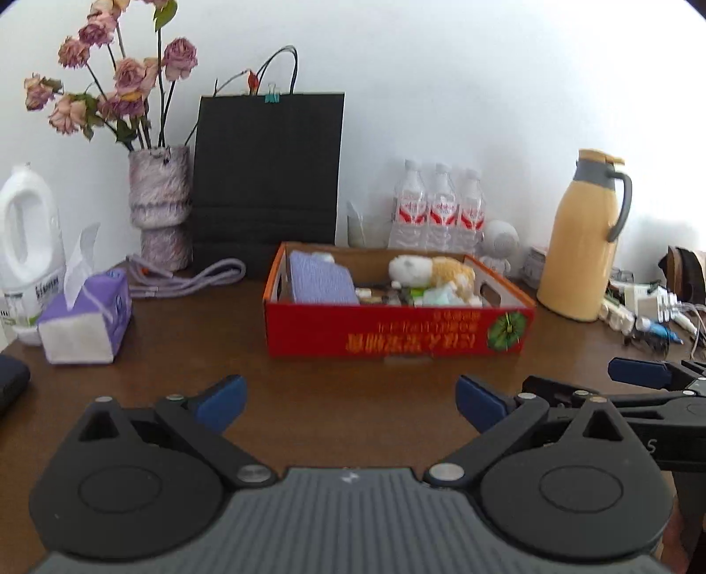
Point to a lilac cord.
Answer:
(190,281)

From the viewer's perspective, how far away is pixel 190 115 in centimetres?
54.0

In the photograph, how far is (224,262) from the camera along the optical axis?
509mm

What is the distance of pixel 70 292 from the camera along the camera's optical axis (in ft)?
0.87

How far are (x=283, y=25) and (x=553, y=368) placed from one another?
76.1cm

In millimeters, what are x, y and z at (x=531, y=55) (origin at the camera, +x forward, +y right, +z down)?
(513, 409, -544)

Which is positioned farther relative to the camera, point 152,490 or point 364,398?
point 364,398

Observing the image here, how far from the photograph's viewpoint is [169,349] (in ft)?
1.14

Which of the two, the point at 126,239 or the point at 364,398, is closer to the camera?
the point at 364,398

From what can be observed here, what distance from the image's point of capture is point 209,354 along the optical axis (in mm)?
353

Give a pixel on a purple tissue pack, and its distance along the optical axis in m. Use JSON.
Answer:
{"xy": [86, 318], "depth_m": 0.272}

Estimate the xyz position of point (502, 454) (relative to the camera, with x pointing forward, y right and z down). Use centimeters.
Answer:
(6.4, 3.5, 3.7)

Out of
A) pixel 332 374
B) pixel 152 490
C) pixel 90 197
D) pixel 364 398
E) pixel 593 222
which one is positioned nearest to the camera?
pixel 152 490

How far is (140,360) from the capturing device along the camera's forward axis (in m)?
0.32

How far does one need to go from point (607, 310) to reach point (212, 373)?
2.237ft

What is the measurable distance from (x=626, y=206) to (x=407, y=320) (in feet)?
1.41

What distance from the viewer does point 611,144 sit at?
0.59 metres

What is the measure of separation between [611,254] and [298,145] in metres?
0.58

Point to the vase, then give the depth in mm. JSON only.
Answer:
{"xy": [161, 208], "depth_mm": 507}

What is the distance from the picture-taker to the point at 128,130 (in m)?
0.43
